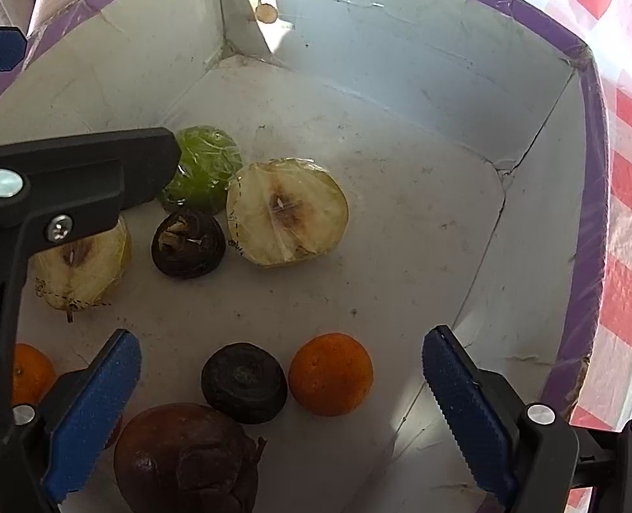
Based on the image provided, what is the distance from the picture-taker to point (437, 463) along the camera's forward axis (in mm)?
129

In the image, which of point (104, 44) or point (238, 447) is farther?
point (104, 44)

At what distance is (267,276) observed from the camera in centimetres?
22.0

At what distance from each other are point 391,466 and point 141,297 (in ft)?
0.535

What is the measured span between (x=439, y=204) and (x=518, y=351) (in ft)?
0.422

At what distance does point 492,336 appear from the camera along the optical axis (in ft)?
0.516

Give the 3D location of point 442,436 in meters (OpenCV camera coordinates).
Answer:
(0.052, 0.073, 0.143)

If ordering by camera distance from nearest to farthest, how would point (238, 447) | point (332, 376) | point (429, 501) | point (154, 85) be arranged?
point (429, 501)
point (238, 447)
point (332, 376)
point (154, 85)

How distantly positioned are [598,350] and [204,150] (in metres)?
0.275

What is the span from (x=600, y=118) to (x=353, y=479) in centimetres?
19.8

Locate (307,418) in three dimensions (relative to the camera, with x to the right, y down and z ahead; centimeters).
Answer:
(-0.3, 8.2, 18.9)

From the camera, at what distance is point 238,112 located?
265 mm

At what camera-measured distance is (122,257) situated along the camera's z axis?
19.3 centimetres

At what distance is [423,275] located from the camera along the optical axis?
221 millimetres

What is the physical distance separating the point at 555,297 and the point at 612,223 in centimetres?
19.4

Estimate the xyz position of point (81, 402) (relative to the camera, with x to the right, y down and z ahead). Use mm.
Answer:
(-51, 34, 73)

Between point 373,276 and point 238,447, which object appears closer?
point 238,447

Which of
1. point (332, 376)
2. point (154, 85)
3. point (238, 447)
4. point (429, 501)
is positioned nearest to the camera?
point (429, 501)

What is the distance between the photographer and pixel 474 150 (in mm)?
249

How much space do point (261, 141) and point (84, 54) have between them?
0.129 m

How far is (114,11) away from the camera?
0.565ft

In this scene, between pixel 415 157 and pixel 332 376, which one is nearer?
pixel 332 376

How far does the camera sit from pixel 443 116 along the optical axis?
0.244m
